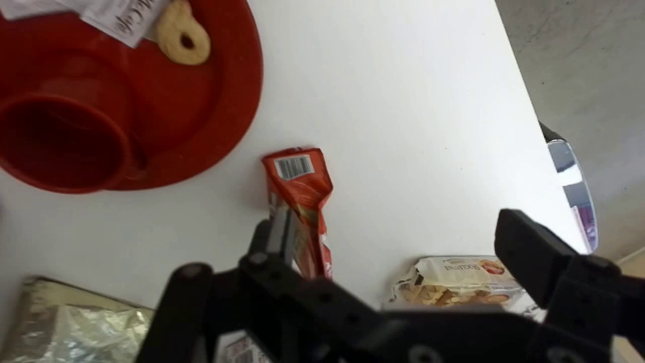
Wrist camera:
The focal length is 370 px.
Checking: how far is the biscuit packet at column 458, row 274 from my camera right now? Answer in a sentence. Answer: Its depth is about 60.7 cm.
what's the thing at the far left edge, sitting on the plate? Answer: a red cup
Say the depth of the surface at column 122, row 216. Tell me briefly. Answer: Roughly 43.3 cm.
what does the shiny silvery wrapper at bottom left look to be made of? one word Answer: foil
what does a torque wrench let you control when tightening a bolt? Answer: how much torque is applied
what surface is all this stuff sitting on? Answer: a white tabletop
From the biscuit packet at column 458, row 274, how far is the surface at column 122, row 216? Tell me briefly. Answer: About 50.1 cm.
